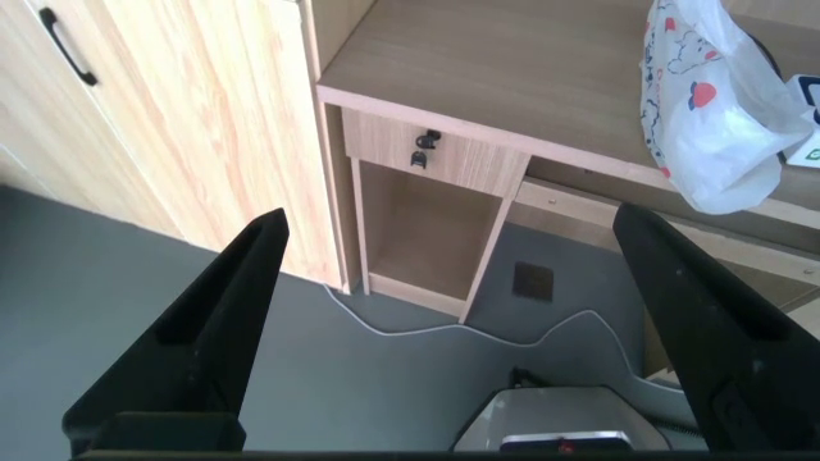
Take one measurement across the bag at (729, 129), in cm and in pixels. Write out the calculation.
True size ≈ 24.8 cm
Edges: (645, 35), (777, 183)
Size in pixels = √((777 - 645)² + (183 - 35)²) = 198 px
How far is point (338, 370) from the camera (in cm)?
104.2
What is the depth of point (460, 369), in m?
1.061
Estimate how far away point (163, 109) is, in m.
0.703
